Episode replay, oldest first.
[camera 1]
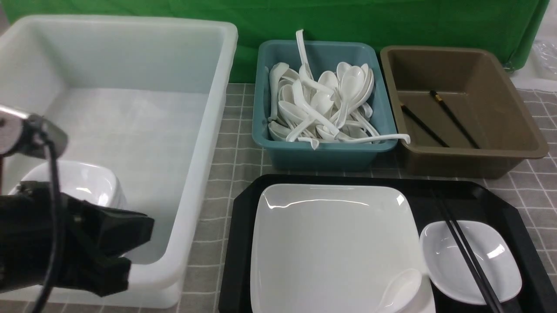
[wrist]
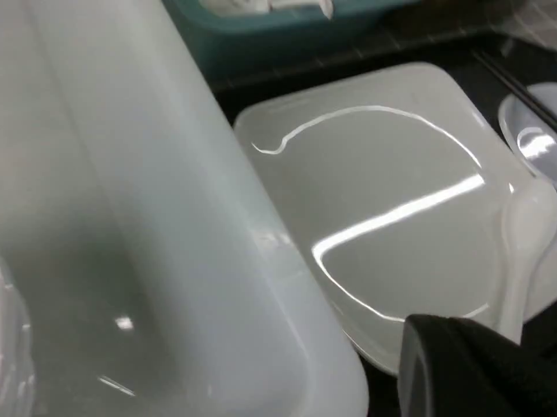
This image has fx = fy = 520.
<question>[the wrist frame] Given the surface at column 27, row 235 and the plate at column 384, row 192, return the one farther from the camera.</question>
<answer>the plate at column 384, row 192</answer>
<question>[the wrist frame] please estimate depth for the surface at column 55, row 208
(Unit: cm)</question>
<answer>35.0 cm</answer>
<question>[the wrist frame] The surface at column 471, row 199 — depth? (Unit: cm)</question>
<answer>44.9 cm</answer>
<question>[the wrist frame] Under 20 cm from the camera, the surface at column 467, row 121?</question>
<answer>no</answer>
